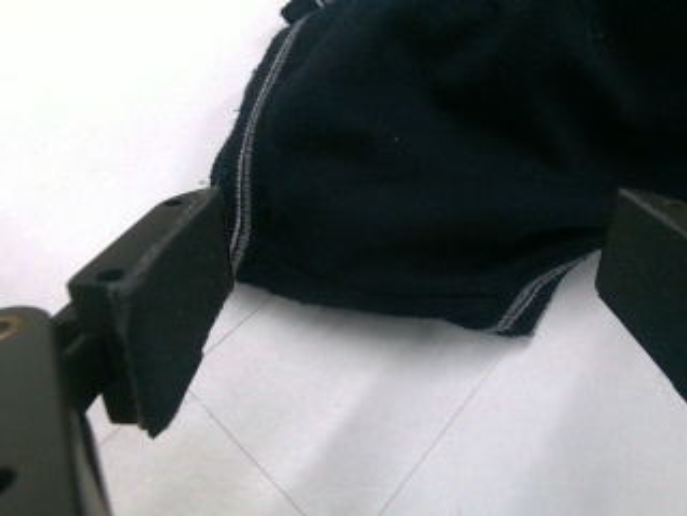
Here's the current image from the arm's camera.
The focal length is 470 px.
what's the gap in depth from the garment at column 488, row 138 to the surface at column 26, row 188
A rough figure will do. Tell me briefly.
Just about 57 millimeters.
distance camera the surface at column 26, row 31
A rough figure will do. Tell me briefly.
I'd say 306 millimeters.
Please report the distance between the lens and the surface at column 668, row 287. A rough figure will do. Tell me briefly.
Roughly 79 millimeters.
At what distance from the camera does the surface at column 481, row 486 appear? A rough figure will do. Tell me briefly.
Maybe 171 millimeters.
The surface at column 389, row 29 — depth? A rough figure will do. Tell me briefly.
Depth: 171 millimeters.
Is the surface at column 542, row 383 farther from the camera than the surface at column 89, row 35? Yes or no?
No
